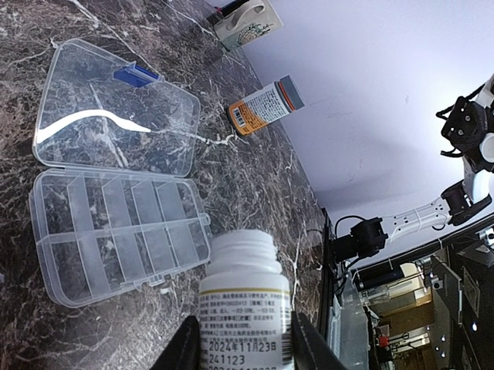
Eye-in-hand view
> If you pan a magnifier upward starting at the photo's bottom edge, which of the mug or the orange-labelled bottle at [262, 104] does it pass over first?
the orange-labelled bottle
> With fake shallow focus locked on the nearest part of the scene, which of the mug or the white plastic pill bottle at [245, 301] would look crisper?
the white plastic pill bottle
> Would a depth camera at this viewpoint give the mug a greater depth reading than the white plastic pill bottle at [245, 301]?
yes
